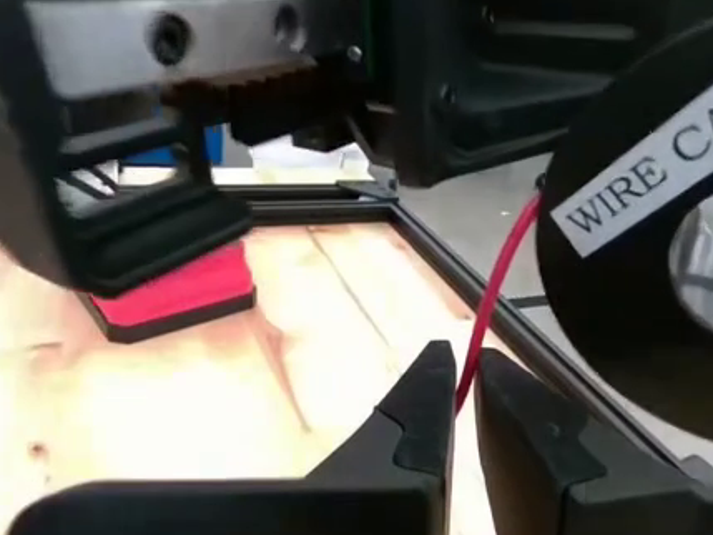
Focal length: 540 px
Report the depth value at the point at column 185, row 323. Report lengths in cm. approx. 40.8 centimetres
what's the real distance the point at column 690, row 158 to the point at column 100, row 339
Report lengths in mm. approx. 394 millimetres
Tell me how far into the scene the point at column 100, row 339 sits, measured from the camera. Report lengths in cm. approx. 38.9 centimetres
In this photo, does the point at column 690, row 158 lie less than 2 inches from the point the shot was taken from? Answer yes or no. no
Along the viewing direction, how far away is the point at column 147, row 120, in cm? approx. 7.3 centimetres
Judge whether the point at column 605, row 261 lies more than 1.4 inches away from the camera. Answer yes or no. yes
